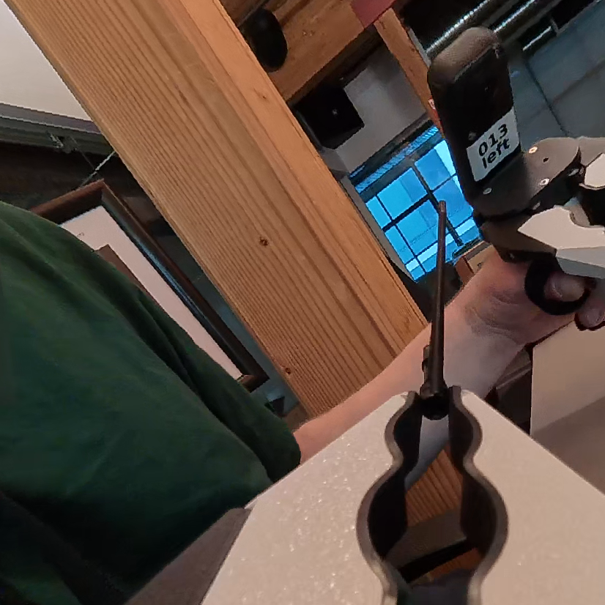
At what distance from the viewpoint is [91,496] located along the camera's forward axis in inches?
10.72

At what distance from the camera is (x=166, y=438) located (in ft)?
1.036

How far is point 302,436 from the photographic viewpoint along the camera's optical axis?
0.492m

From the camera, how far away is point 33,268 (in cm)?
37.0

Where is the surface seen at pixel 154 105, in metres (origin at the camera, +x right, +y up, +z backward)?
(-0.162, 0.216, -0.836)

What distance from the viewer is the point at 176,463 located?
308 millimetres

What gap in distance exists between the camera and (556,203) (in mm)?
367

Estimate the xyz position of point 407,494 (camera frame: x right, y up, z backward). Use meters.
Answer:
(0.139, -0.258, -0.758)

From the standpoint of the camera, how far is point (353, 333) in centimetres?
78.3

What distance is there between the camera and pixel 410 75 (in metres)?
5.346

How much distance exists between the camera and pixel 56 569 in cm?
24.1
